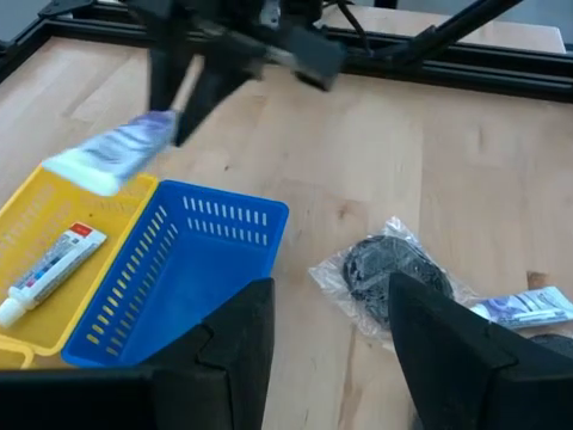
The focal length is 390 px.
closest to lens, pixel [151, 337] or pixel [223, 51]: Pixel [223, 51]
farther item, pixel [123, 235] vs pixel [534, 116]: Pixel [534, 116]
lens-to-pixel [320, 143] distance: 421 mm
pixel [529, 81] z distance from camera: 454 mm
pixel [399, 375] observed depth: 280 mm
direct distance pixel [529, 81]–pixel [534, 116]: 46 mm
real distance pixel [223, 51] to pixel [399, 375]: 252 mm
